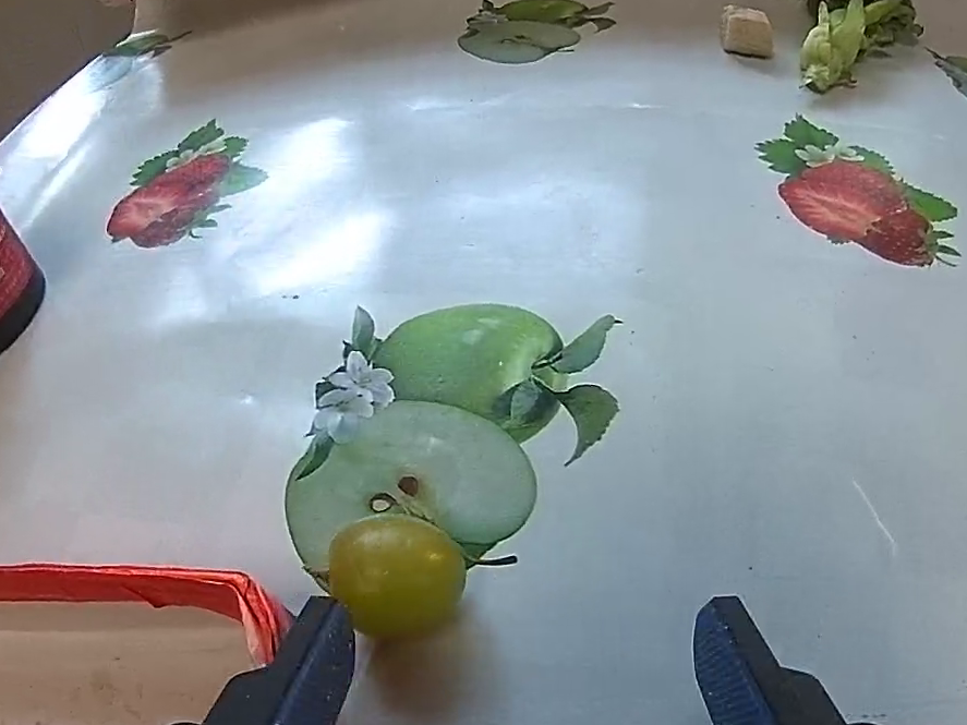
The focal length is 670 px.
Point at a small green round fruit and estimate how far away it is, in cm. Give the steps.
Pixel: (395, 574)
Edge pixels: (328, 576), (464, 576)
Size in pixels = 464 - 328 = 136 px
Actual size ~ 2.8 cm
Distance = focal length * actual size / size in pixels = 670 * 2.8 / 136 = 13.8 cm
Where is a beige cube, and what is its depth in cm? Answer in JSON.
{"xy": [747, 32], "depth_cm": 26.9}
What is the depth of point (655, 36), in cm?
29.3
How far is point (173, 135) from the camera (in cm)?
27.0
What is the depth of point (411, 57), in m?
0.290
